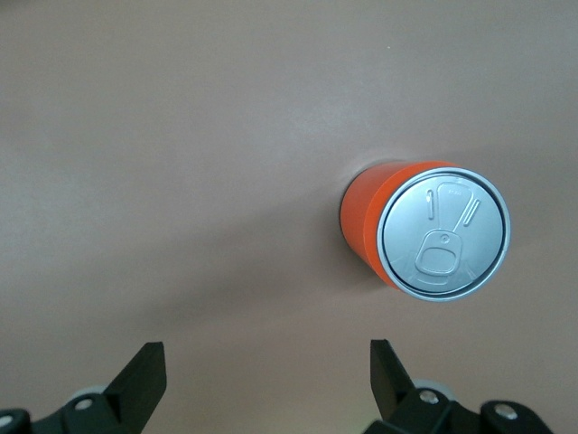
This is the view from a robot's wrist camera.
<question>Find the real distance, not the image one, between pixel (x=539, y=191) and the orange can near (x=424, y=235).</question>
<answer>0.355 m</answer>
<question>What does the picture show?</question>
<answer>An orange can with a silver pull-tab lid stands on a plain greyish-beige surface, with two black gripper fingers at the bottom edge.</answer>
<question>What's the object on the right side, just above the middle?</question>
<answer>It's an orange can with a silver top.</answer>
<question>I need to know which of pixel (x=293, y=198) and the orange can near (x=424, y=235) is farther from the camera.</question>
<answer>pixel (x=293, y=198)</answer>
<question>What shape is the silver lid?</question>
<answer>Round</answer>
